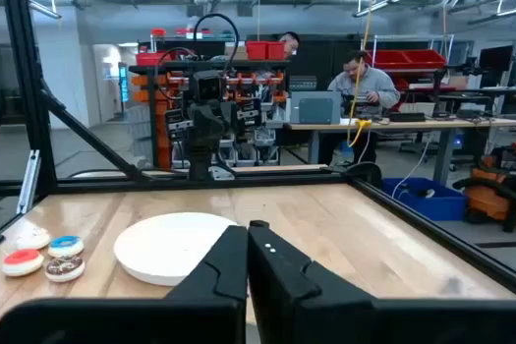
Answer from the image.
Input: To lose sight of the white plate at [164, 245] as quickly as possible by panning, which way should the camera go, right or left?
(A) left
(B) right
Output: B
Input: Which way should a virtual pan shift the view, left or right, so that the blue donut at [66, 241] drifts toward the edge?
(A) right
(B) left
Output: A
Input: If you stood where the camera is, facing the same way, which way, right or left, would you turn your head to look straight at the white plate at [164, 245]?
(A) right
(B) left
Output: B
